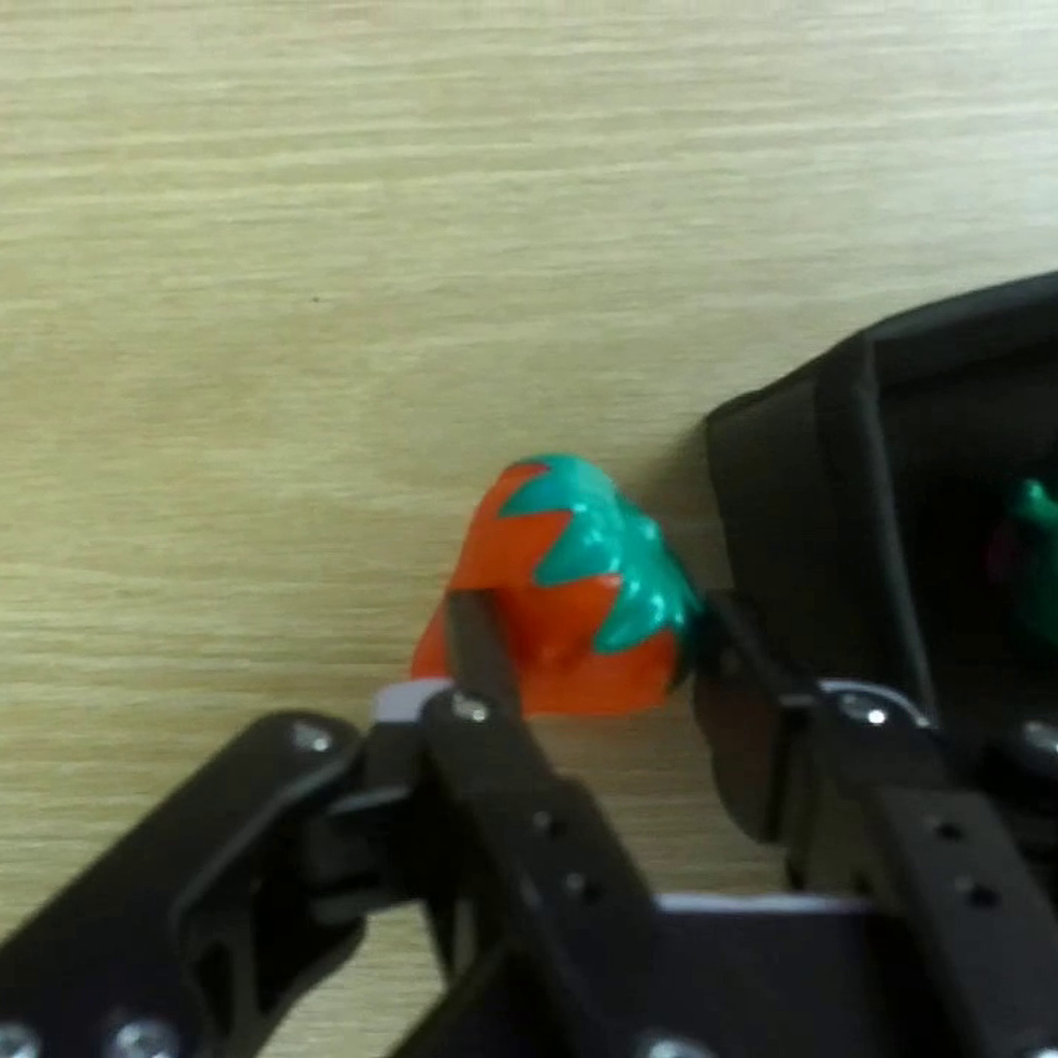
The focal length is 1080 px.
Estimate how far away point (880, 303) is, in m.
0.229
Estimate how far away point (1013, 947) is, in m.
0.082
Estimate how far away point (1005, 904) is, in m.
0.088
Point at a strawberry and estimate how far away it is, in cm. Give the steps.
Position in the image: (567, 582)
Endpoints: (501, 474), (646, 707)
Size in pixels = √((646 − 501)² + (707 − 474)²) = 274 px
True size ≈ 4.5 cm
Depth = focal length × true size / size in pixels = 1080 × 4.5 / 274 = 17.7 cm
